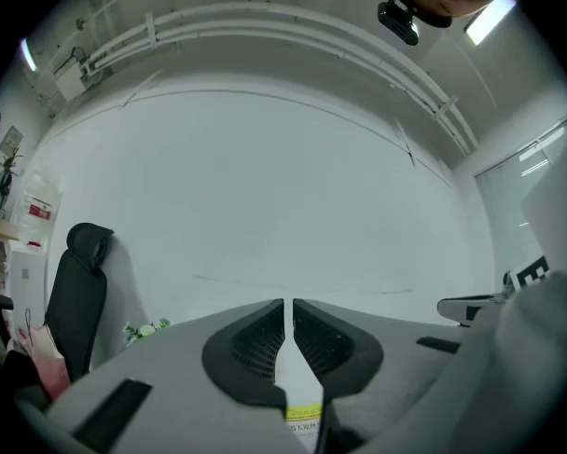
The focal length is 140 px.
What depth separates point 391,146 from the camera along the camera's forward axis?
33.63 inches

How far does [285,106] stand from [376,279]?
3.555 ft

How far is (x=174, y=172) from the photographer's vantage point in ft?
1.616

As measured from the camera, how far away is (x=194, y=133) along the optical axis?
1.854ft

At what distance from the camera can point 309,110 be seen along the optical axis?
76.8 centimetres

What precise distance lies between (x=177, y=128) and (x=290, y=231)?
0.805 metres

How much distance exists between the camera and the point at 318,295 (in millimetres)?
456

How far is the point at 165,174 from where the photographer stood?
483mm

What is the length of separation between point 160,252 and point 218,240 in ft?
0.726

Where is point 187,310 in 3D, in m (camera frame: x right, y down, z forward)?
(-0.314, 0.272, 0.368)

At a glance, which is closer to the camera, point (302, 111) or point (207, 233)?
point (207, 233)

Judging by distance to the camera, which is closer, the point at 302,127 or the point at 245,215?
the point at 245,215

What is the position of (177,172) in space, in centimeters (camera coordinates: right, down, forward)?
(-44.3, -22.9, 49.4)

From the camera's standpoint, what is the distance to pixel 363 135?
802 mm

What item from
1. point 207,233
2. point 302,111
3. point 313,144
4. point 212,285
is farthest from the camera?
point 302,111

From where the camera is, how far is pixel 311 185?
586 millimetres

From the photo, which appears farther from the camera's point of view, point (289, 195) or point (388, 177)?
point (388, 177)

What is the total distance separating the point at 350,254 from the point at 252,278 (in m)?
0.384

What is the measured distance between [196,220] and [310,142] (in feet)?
2.129

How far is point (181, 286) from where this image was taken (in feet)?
1.269

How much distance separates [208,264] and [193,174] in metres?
0.366

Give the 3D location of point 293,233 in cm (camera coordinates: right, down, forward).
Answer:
(3.5, 2.4, 50.7)

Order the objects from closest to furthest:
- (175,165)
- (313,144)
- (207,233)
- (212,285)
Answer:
(212,285)
(207,233)
(175,165)
(313,144)
